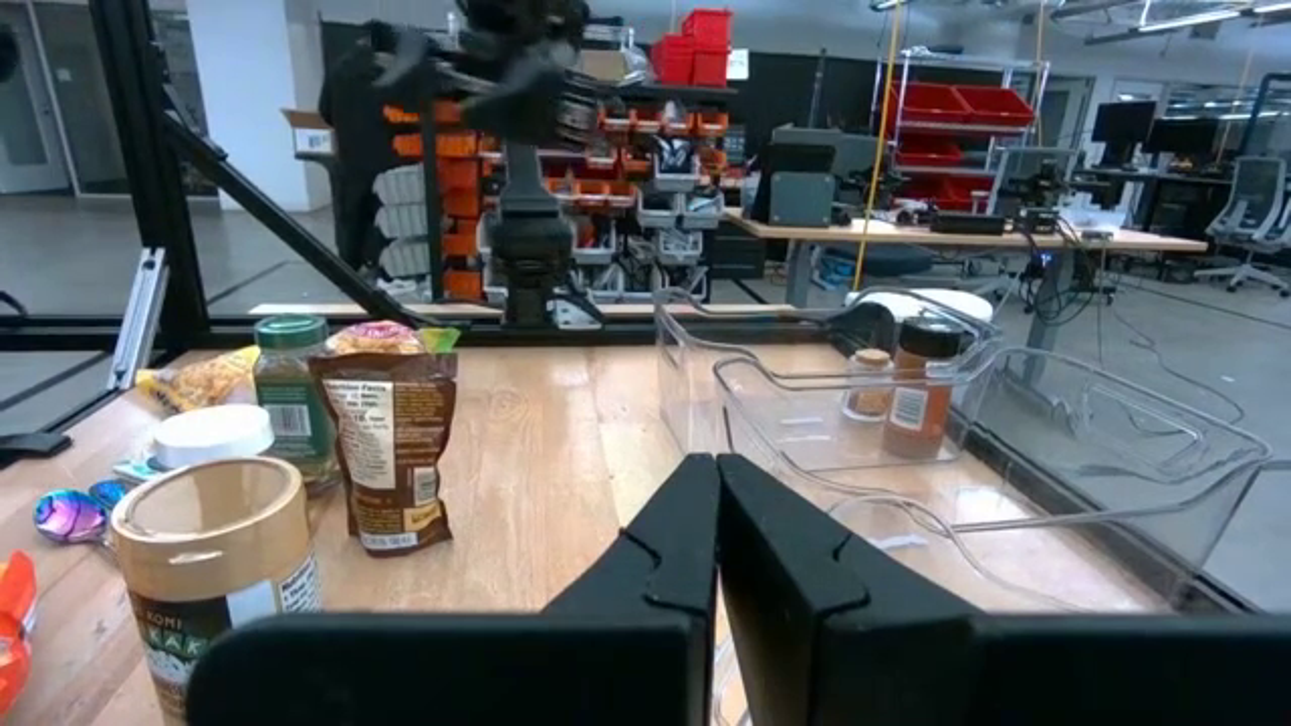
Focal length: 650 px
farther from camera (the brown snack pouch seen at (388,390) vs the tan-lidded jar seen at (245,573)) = the brown snack pouch
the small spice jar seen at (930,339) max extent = 0.11 m
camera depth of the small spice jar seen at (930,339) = 0.49 m
